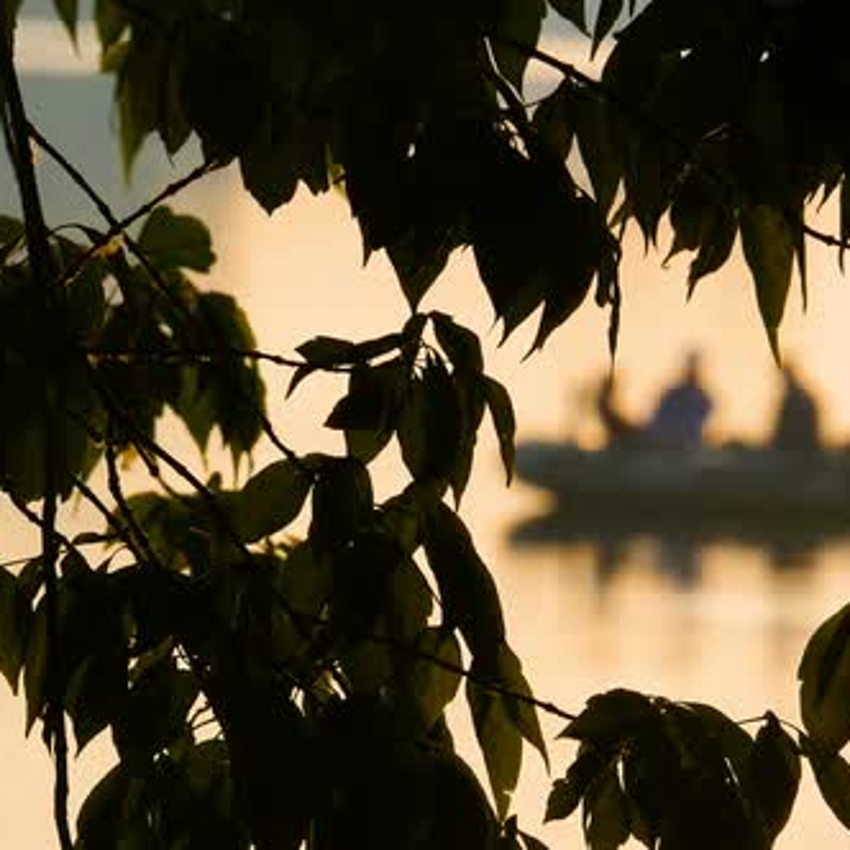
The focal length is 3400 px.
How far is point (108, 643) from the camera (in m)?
1.853
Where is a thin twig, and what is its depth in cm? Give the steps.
Pixel: (208, 357)
Edge pixels: (83, 349), (354, 367)
Apparent size = sqrt((354 - 83)**2 + (367 - 349)**2) = 272 px
Actual size ~ 15.0 cm
Distance from the camera = focal length * actual size / apparent size = 3400 * 15.0 / 272 = 187.5 cm
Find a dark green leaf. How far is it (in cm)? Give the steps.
Pixel: (464, 582)
Edge pixels: (433, 505), (492, 656)
Apparent size = sqrt((492 - 433)**2 + (656 - 505)**2) = 162 px
Actual size ~ 9.0 cm
Distance from the camera = focal length * actual size / apparent size = 3400 * 9.0 / 162 = 188.9 cm
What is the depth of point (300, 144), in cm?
190.6
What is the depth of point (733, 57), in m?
1.772
